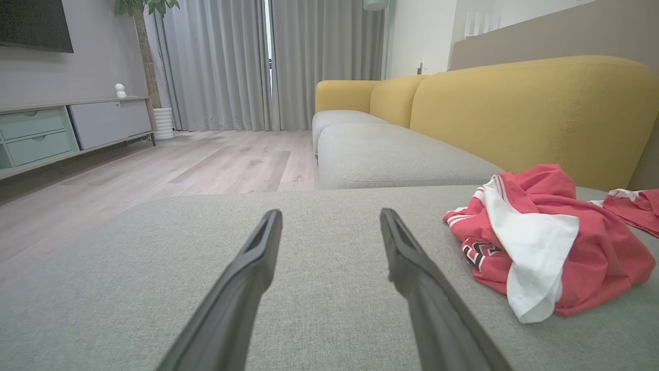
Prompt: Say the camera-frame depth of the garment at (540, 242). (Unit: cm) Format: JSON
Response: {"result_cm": 22.5}

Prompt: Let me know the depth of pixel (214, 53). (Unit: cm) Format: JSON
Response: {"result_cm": 323.2}

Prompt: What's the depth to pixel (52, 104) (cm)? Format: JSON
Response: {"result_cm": 149.2}

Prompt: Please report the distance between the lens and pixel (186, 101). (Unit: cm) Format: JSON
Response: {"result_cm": 340.7}

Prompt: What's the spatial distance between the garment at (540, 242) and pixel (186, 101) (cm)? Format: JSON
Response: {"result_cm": 407.3}

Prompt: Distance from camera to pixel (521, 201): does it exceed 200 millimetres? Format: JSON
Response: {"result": true}

